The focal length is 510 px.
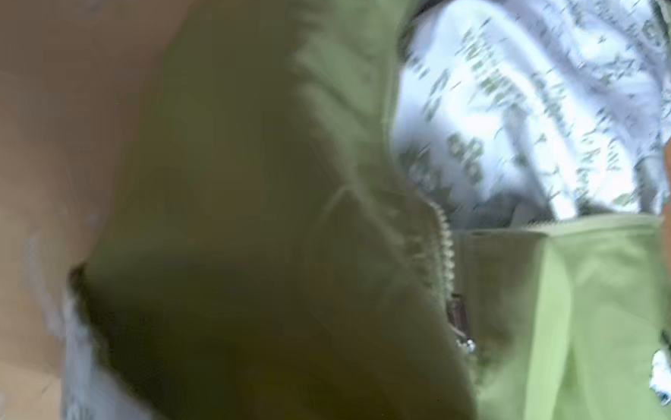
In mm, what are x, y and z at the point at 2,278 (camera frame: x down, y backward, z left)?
(29, -260, 139)

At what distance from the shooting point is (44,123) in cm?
27.6

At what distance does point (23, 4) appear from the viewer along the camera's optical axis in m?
0.280

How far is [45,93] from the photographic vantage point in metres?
0.278

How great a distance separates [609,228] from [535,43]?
0.414 ft

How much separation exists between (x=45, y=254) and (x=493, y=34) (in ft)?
0.863

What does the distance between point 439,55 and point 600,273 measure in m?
0.167

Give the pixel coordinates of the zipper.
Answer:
(447,263)

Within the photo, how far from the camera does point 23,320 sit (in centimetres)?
26.1

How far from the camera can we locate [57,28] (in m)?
0.284

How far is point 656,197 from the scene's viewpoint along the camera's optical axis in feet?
1.205

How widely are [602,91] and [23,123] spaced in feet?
1.188

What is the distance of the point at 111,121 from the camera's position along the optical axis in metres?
0.287

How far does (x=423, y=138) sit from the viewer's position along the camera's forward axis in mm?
311

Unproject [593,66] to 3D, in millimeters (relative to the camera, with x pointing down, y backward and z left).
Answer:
(-113, -397, -216)
